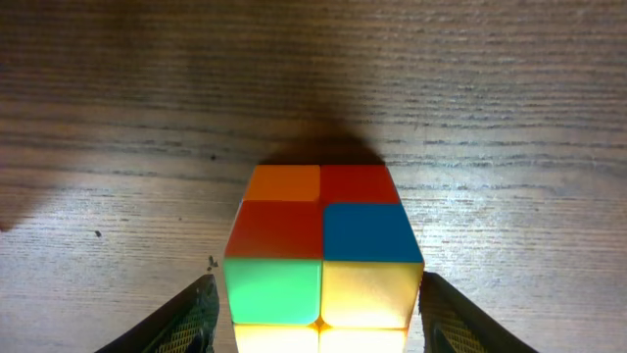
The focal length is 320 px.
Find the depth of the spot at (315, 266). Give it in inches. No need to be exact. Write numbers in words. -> Three inches.
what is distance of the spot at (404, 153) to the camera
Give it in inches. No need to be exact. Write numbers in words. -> Five inches.
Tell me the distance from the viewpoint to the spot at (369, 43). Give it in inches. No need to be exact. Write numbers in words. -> Four inches.
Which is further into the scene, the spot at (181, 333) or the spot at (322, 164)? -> The spot at (322, 164).
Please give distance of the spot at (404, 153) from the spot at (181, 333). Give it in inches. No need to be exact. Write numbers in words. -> Four inches.
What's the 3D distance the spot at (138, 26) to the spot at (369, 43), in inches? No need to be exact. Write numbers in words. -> Three inches.
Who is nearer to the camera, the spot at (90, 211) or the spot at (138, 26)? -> The spot at (138, 26).
